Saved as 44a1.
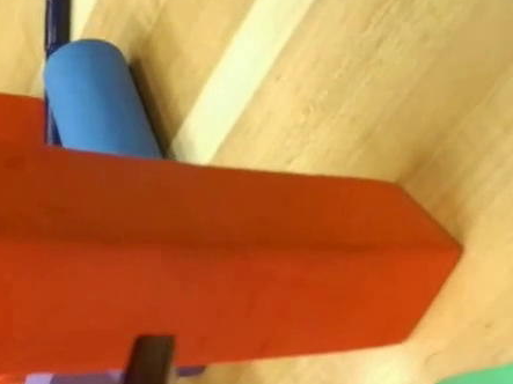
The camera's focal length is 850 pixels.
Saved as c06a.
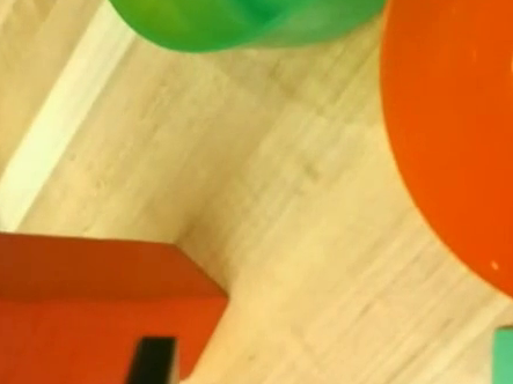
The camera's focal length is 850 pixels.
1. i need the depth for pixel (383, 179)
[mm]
251 millimetres
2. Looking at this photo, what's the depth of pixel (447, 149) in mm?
212 millimetres
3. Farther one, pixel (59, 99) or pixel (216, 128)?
pixel (59, 99)
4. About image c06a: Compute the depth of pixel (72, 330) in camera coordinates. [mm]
236 millimetres
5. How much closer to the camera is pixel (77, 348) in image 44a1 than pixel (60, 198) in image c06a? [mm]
175 millimetres
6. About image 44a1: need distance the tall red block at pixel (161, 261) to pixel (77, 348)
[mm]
27 millimetres
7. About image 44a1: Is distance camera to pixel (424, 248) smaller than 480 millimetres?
yep
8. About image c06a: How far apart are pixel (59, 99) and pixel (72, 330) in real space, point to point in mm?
149 millimetres
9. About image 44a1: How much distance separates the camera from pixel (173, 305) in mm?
182 millimetres
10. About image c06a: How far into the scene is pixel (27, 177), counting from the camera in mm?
369 millimetres
